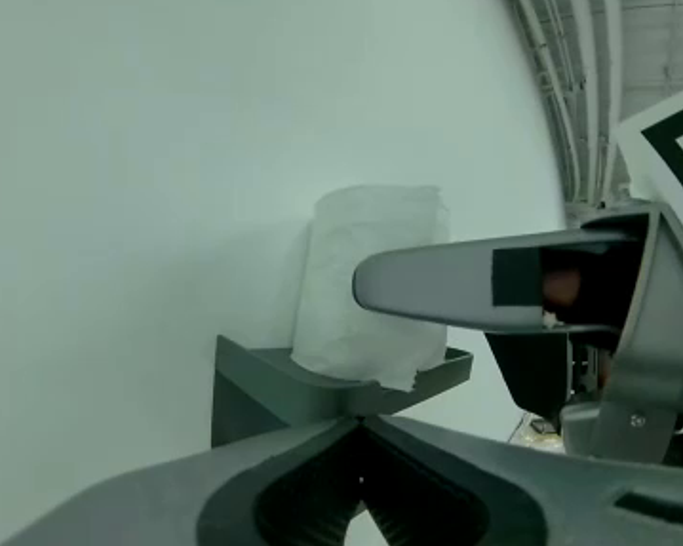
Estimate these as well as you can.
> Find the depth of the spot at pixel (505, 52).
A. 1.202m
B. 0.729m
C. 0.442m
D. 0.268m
B. 0.729m
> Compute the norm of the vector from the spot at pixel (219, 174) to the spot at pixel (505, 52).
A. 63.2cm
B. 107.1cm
B. 107.1cm
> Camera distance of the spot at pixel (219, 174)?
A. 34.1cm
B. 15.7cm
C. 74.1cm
B. 15.7cm
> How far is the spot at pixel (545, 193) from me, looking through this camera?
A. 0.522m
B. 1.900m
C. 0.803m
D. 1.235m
D. 1.235m
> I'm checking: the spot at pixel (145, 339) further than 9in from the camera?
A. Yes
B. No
B. No
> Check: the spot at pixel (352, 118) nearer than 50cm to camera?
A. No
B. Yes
B. Yes
